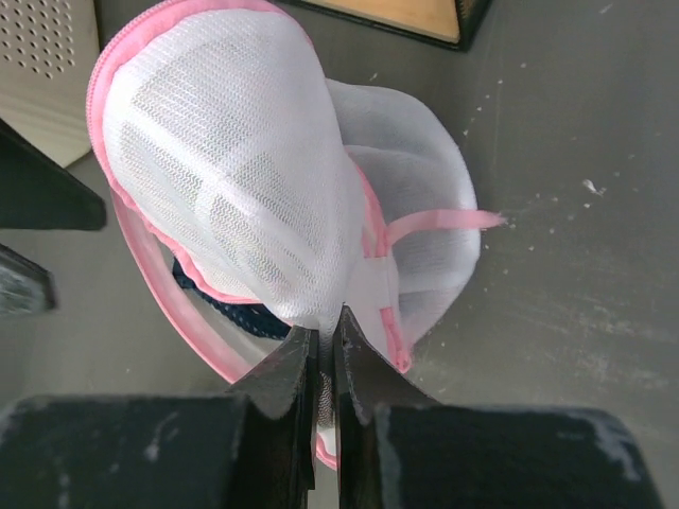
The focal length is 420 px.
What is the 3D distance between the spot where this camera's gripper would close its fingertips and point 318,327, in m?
0.03

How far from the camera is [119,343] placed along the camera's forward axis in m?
0.38

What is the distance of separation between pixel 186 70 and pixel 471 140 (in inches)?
8.44

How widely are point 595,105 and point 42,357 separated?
20.78 inches

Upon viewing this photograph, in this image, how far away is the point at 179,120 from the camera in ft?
0.33

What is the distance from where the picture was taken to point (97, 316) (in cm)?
39.5

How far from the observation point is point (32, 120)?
1.081 ft

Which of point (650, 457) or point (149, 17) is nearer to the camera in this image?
point (149, 17)

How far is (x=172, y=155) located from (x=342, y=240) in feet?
0.17

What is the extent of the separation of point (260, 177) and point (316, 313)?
0.04m

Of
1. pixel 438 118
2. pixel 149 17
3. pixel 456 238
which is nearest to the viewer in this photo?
pixel 149 17

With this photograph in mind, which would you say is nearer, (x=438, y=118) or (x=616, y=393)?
(x=616, y=393)

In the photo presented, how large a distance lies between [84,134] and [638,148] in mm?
428

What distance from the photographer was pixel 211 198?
0.348ft

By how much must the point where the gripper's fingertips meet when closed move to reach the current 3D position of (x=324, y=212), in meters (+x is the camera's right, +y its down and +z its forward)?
(-0.001, -0.033, -0.030)

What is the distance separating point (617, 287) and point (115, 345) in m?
0.41

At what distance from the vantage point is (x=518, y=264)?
0.856 feet

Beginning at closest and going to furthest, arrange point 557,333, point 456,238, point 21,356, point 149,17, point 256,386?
point 256,386
point 149,17
point 456,238
point 557,333
point 21,356

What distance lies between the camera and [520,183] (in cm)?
26.1

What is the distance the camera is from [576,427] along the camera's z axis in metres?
0.03

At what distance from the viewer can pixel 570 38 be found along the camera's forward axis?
25.2 cm

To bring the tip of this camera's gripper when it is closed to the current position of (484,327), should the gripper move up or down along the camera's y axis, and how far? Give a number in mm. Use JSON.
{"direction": "down", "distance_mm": 24}

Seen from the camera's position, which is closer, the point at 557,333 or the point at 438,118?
the point at 557,333

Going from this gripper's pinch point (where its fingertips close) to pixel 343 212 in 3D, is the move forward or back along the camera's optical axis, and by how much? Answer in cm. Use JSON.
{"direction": "back", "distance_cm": 2.5}

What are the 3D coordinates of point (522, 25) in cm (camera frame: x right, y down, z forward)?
(11.7, -14.8, 26.2)

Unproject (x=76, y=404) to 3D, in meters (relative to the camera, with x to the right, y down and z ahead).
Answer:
(-0.021, 0.012, 0.033)

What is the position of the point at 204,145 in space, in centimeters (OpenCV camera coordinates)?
(-3.3, -2.8, 10.3)
